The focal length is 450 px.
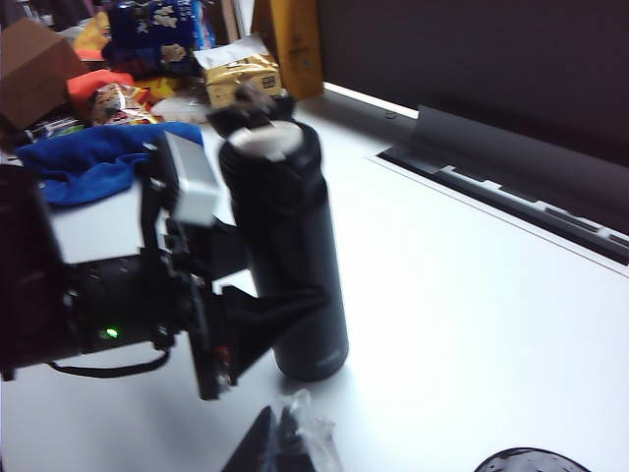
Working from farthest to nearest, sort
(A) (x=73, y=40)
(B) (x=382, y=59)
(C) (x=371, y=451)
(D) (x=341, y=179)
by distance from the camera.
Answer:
(A) (x=73, y=40) > (B) (x=382, y=59) > (D) (x=341, y=179) > (C) (x=371, y=451)

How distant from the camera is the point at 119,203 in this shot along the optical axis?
0.66 m

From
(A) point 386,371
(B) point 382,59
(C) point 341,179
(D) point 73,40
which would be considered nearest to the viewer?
(A) point 386,371

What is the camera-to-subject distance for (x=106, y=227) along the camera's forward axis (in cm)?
61.4

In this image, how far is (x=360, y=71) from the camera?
835mm

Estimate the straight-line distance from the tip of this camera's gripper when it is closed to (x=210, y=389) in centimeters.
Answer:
16.6

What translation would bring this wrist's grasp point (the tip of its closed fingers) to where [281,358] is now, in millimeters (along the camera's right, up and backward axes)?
(-23, -65, -272)

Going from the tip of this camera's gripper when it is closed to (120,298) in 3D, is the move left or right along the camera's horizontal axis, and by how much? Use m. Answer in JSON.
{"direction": "left", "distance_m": 0.105}

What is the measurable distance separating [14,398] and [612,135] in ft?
2.27

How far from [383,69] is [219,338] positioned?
0.66 m

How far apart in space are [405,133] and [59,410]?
61.3 centimetres

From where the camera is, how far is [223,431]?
36.0 cm

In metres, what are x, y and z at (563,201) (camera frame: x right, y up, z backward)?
(0.306, 0.042, -0.564)

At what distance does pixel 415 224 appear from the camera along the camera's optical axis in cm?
55.4

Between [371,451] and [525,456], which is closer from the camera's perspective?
[525,456]

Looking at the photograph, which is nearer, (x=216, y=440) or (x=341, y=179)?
(x=216, y=440)

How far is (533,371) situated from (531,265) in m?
0.14

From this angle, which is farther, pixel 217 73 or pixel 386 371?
pixel 217 73

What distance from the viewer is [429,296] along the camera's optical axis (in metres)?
0.46

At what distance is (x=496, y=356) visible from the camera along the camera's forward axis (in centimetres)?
39.3

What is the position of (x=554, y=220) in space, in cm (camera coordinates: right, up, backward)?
(28.0, 1.6, -53.5)

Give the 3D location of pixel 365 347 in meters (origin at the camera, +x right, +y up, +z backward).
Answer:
(0.041, -0.104, -0.412)

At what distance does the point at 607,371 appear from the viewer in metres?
0.37

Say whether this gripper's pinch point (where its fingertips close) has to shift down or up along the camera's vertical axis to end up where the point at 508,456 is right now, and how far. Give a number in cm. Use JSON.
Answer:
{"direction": "down", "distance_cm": 7.7}

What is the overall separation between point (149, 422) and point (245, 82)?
0.63 meters

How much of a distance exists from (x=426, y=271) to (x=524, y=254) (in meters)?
0.11

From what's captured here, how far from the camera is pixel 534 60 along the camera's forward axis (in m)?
0.57
